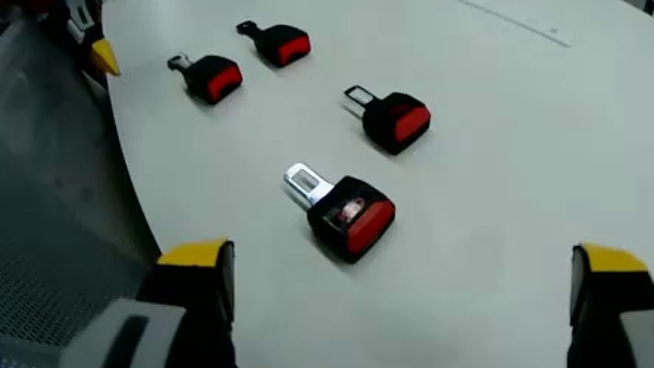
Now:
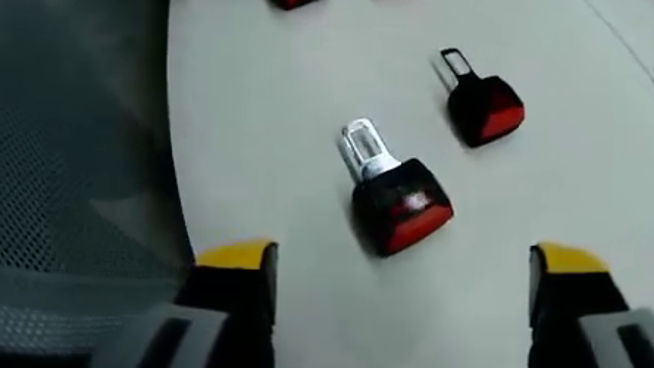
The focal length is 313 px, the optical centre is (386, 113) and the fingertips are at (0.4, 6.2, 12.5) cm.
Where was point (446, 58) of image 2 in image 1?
[350, 95]
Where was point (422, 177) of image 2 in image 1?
[358, 187]
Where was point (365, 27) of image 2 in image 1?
[279, 98]
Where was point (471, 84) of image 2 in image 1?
[375, 106]
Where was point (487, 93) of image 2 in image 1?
[390, 108]
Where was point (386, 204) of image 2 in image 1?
[334, 217]
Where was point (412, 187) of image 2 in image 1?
[351, 198]
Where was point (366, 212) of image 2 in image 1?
[323, 231]
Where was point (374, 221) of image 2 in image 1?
[330, 235]
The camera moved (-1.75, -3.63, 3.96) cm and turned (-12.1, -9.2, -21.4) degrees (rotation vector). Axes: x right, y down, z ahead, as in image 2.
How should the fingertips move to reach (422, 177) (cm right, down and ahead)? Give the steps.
Same point in image 1: (358, 187)
Lens distortion: small
Without the rotation = (358, 187) rotated by (12.1, 9.2, 21.4) degrees = (395, 115)
Shift in y = 115 - 177 = -62 px
Pixels from centre = 115 - 113 = 2 px
Depth = (focal length * move down - pixels from centre * move ahead) / shift = (313 * (-3.63) - 2 * 3.96) / (-62) = (-1136.19 - 7.92) / (-62) = -1144.11 / (-62) = 18.5 cm
Right of the camera = (x - centre x) * depth / focal length = (422 - 386) * 18.5 / 313 = 2.1 cm
Down from the camera = (y - centre y) * depth / focal length = (177 - 113) * 18.5 / 313 = 3.8 cm
Offset = (right, down, depth) - fingertips = (2.1, 3.8, 18.5) - (0.4, 6.2, 12.5) = (1.7, -2.4, 6.0) cm
Between the fingers? no
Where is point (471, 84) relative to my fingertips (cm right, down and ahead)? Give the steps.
Same point in image 1: (375, 106)
Lens distortion: small
Without the rotation = (375, 106) rotated by (12.1, 9.2, 21.4) degrees = (441, 45)
Shift in y = 45 - 84 = -39 px
Pixels from centre = 45 - 113 = -68 px
Depth = (focal length * move down - pixels from centre * move ahead) / shift = (313 * (-3.63) - (-68) * 3.96) / (-39) = (-1136.19 - (-269.28)) / (-39) = -866.91 / (-39) = 22.2 cm
Right of the camera = (x - centre x) * depth / focal length = (471 - 386) * 22.2 / 313 = 6.0 cm
Down from the camera = (y - centre y) * depth / focal length = (84 - 113) * 22.2 / 313 = -2.1 cm
Offset = (right, down, depth) - fingertips = (6.0, -2.1, 22.2) - (0.4, 6.2, 12.5) = (5.6, -8.3, 9.7) cm
Between the fingers? no
